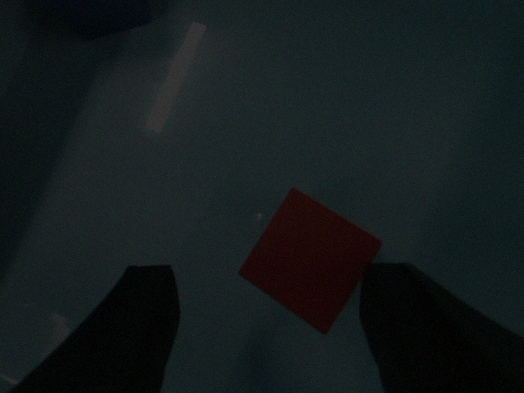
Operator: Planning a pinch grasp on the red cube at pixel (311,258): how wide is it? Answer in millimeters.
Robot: ~35 millimetres
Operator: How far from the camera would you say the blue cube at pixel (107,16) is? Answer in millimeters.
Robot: ~192 millimetres
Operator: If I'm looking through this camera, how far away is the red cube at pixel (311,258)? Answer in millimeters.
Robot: ~134 millimetres
